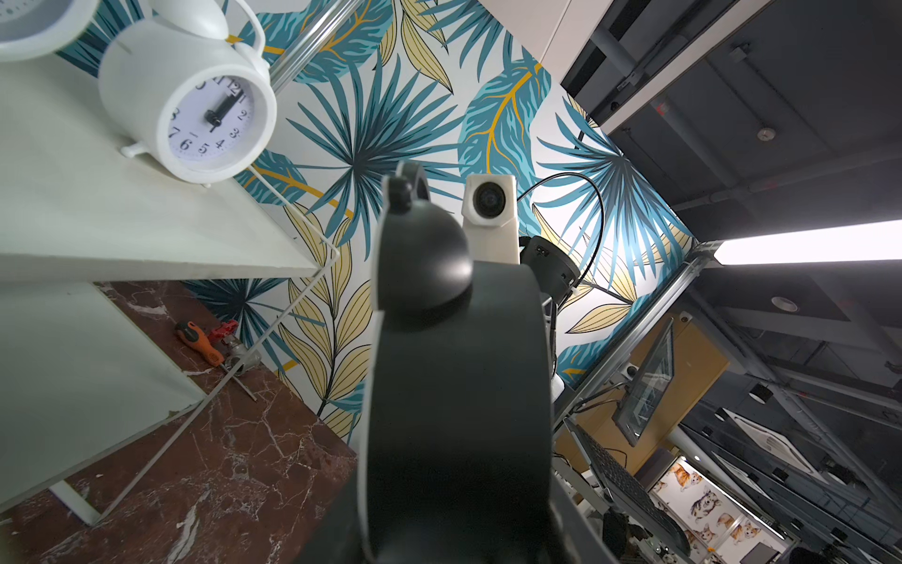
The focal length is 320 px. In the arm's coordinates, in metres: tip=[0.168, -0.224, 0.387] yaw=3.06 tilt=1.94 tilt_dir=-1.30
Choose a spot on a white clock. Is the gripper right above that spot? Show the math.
White clock: pixel (186, 90)
Where the gripper would land: below the picture
Offset right in the picture ≈ -0.220 m
Offset up in the picture ≈ 0.083 m
Picture right, in the arm's axes = (cos(yaw), sin(yaw)) = (cos(3.06), sin(3.06)) = (-0.997, 0.082)
Picture up, in the arm's axes = (-sin(yaw), cos(yaw)) = (-0.082, -0.997)
Move = offset right × picture right + offset up × picture up = -0.220 × (-0.997, 0.082) + 0.083 × (-0.082, -0.997) = (0.213, -0.101) m
Target = tip + move = (0.168, -0.224) + (0.213, -0.101) = (0.381, -0.325) m
Length of the move = √(0.213² + (-0.101)²) = 0.236 m
Lined up (within 0.02 m)? 0.236 ≥ 0.02, so no
